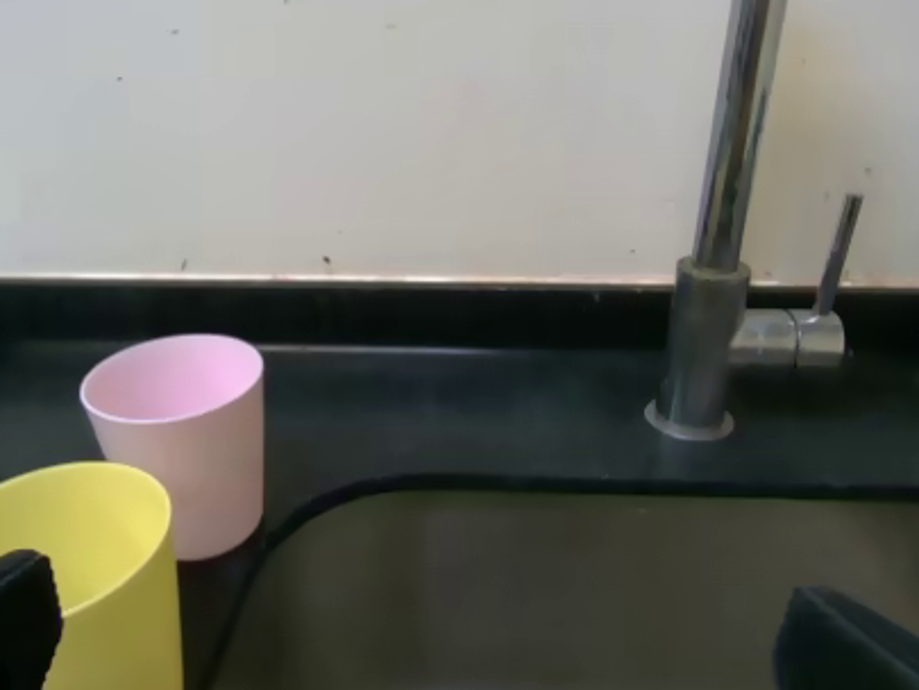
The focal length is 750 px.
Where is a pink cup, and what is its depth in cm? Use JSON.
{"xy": [178, 441], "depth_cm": 29.6}
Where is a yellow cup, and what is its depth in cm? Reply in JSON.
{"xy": [121, 654], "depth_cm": 21.6}
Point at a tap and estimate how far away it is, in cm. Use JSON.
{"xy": [727, 203], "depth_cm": 36.5}
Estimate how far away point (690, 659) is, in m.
0.29
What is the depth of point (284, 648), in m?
0.30
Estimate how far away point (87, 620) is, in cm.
20.3
